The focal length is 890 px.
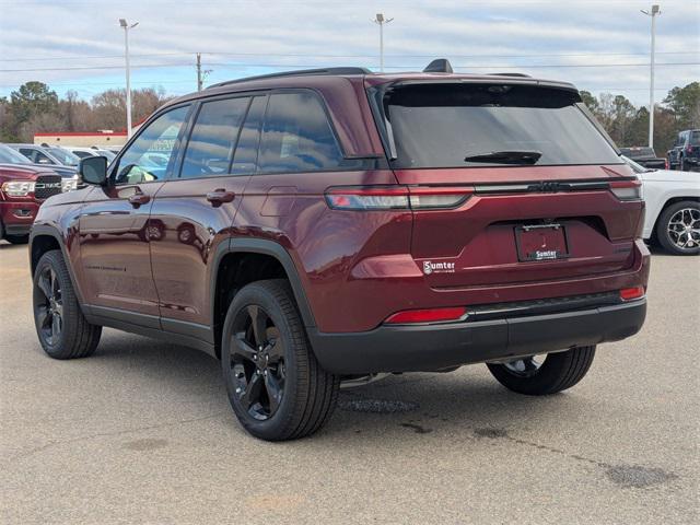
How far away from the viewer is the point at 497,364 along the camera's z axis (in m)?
5.70

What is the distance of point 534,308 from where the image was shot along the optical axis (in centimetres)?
432

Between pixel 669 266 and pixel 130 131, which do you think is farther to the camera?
pixel 130 131

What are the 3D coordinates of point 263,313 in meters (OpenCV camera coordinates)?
(-0.46, 0.27, 4.67)

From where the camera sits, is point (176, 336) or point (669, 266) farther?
point (669, 266)

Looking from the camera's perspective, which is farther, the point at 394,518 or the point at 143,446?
the point at 143,446

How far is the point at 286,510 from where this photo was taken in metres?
3.70

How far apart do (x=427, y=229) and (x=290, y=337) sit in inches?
35.3

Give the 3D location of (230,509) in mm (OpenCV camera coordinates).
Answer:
(-503, 1035, 3725)

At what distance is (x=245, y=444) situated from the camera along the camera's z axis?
4633mm

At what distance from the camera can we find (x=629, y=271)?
4.71m

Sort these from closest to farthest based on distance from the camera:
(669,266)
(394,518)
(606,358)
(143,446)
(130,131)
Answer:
1. (394,518)
2. (143,446)
3. (606,358)
4. (669,266)
5. (130,131)

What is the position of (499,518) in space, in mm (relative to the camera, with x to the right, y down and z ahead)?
(601, 1032, 3572)

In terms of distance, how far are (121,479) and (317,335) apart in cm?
112

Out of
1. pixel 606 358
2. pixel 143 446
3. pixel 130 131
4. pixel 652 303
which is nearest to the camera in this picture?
pixel 143 446

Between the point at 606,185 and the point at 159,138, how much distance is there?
2970 mm

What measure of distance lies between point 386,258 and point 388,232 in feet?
0.40

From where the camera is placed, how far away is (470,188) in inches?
163

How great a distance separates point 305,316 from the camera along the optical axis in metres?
4.31

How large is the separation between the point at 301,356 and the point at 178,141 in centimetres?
197

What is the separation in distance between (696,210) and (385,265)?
9.87 m

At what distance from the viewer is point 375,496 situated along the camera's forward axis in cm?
385

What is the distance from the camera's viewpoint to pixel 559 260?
14.4 ft
